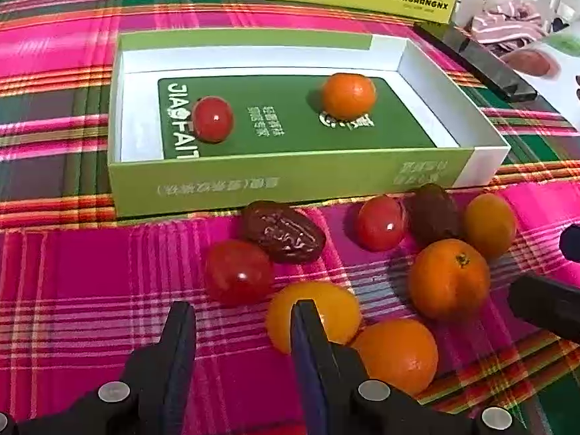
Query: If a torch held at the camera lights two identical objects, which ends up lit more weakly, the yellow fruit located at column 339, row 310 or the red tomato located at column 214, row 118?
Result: The red tomato.
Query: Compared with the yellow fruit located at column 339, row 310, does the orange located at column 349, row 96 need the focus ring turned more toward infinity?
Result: Yes.
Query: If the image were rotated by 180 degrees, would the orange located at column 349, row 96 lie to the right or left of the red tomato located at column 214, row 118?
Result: Left.
